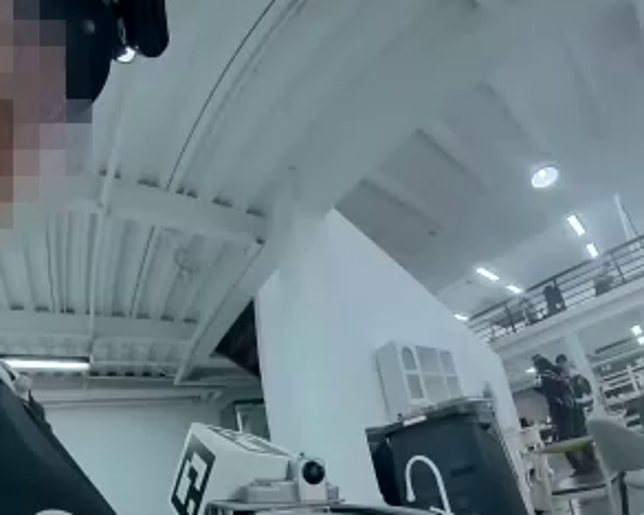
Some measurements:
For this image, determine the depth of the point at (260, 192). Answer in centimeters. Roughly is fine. 237 centimeters.
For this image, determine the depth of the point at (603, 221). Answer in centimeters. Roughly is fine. 546 centimeters.
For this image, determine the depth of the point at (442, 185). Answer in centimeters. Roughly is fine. 657 centimeters.
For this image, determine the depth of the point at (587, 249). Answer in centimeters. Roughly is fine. 565 centimeters.
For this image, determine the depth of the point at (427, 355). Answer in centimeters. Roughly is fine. 315 centimeters.
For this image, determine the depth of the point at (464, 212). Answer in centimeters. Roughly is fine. 697 centimeters.
